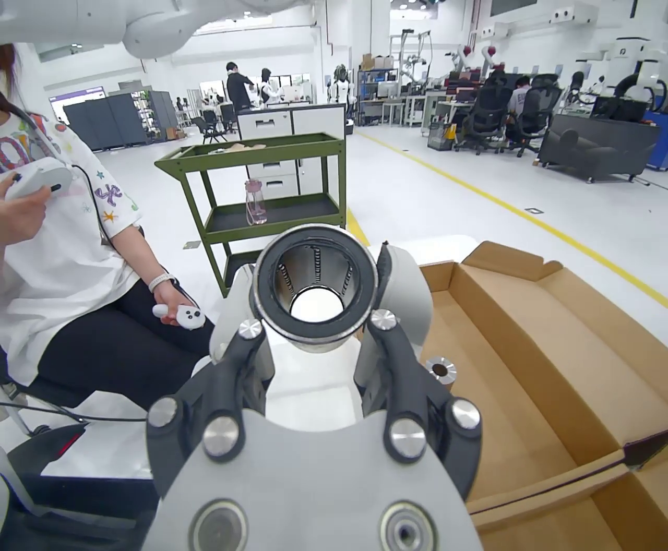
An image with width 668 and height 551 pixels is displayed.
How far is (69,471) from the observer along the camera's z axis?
1.503 feet

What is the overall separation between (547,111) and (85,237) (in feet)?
15.05

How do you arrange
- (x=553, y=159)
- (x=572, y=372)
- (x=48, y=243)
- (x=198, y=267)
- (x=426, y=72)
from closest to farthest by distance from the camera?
(x=572, y=372) → (x=48, y=243) → (x=198, y=267) → (x=553, y=159) → (x=426, y=72)

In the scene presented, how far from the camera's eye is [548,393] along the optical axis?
27.1cm

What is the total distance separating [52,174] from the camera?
1.575 feet

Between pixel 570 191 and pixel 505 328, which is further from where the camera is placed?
pixel 570 191

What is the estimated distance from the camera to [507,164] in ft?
10.02

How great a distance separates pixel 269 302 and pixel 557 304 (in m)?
0.54

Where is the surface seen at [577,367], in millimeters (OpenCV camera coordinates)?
(300, 122, 270)

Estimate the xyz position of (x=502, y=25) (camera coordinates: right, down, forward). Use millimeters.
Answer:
(3649, -4897, 4587)

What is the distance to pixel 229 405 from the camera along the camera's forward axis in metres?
0.06

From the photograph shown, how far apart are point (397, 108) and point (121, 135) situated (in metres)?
5.97

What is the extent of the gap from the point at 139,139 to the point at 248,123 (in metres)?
5.34

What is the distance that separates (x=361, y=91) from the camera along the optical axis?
534.6 centimetres

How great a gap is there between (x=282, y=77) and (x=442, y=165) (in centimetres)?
444.4

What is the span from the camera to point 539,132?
10.323 feet

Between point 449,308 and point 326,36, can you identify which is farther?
point 326,36

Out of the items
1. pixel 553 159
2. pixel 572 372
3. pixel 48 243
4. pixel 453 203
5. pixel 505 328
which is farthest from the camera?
pixel 553 159

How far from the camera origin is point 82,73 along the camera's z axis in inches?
198.91

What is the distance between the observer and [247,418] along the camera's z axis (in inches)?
2.42

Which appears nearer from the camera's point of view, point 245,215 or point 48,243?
point 48,243

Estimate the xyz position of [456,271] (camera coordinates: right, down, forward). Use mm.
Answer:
(233, 13, 437)

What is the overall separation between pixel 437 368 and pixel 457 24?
7.51m
